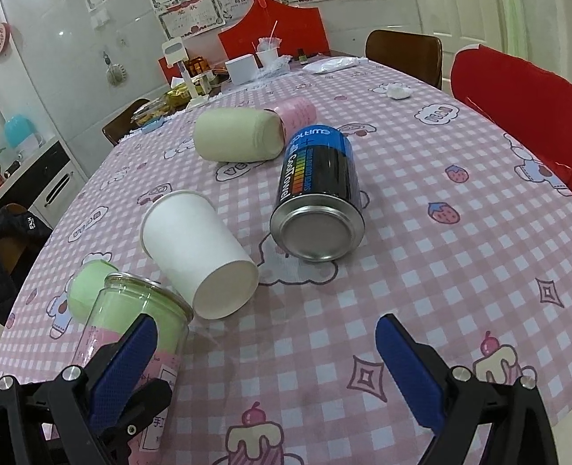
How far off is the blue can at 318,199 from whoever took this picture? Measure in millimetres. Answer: 168
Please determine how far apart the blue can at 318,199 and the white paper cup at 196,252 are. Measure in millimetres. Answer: 85
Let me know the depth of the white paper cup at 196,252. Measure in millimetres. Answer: 171
